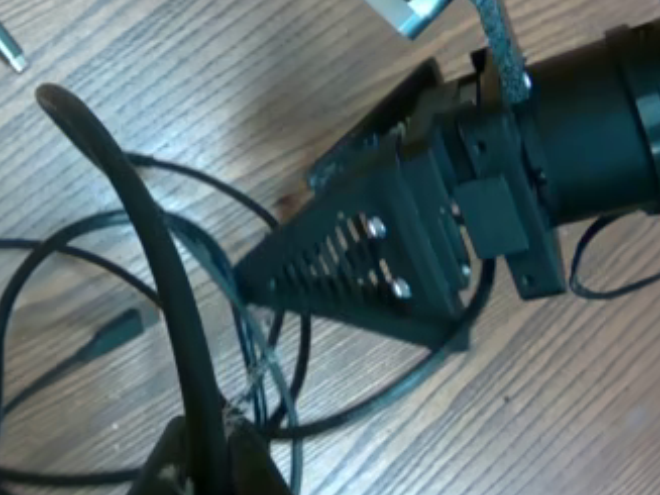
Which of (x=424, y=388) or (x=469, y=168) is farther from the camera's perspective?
(x=424, y=388)

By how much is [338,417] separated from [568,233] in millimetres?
181

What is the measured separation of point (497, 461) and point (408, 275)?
0.242 metres

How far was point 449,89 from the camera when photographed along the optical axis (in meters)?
0.223

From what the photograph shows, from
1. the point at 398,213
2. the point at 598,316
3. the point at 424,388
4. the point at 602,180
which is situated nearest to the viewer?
the point at 398,213

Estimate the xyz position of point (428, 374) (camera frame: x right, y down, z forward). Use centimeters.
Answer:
(5.4, 7.2, 39.1)

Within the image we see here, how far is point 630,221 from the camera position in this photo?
441 millimetres

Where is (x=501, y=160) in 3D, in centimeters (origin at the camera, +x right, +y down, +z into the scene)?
(4.9, -2.5, 20.0)

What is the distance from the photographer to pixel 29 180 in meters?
0.320

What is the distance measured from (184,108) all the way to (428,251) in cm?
20.3

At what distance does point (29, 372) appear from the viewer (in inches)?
12.47

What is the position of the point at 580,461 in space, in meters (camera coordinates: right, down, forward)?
(0.145, 0.126, 0.422)

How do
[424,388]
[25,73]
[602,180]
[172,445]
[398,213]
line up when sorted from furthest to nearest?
[424,388] > [25,73] > [602,180] > [398,213] > [172,445]

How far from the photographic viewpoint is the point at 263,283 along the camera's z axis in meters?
0.232

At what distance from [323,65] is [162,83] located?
0.308 ft

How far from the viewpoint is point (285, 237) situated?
22.0cm

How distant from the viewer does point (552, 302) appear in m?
0.421

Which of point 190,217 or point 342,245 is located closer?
point 342,245

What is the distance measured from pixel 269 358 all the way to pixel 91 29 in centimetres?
20.3

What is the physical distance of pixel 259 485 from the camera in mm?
72

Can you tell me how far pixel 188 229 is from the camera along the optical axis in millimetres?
344

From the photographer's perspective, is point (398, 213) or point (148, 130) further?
point (148, 130)

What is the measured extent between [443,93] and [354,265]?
0.207 feet
